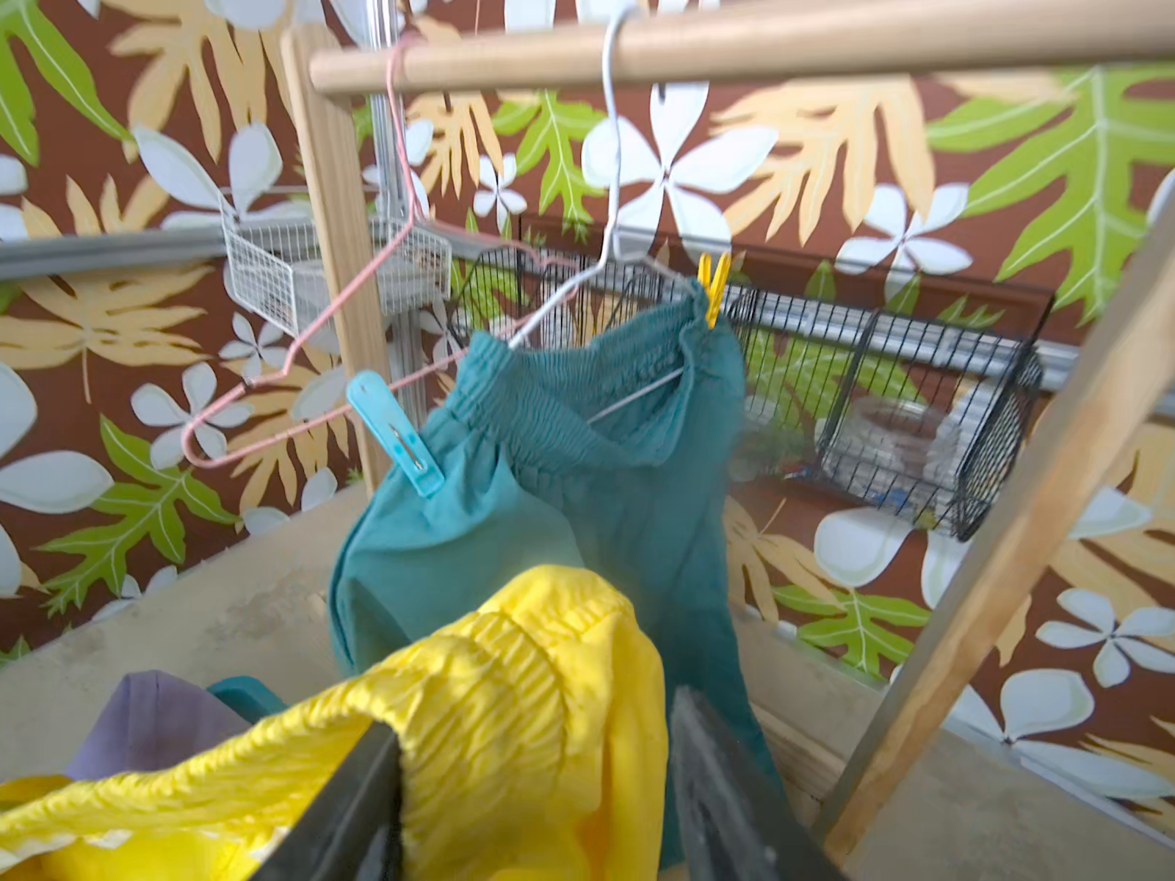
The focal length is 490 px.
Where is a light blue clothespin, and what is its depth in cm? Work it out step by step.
Position in the image: (371, 399)
Edges: (355, 376), (435, 490)
Size in pixels = √((435 - 355)² + (490 - 376)²) = 139 px
Real size ≈ 5.4 cm
Depth = focal length × real size / size in pixels = 490 × 5.4 / 139 = 19.0 cm
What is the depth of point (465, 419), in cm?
22.0
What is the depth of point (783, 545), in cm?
63.9
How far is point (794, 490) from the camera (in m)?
0.606
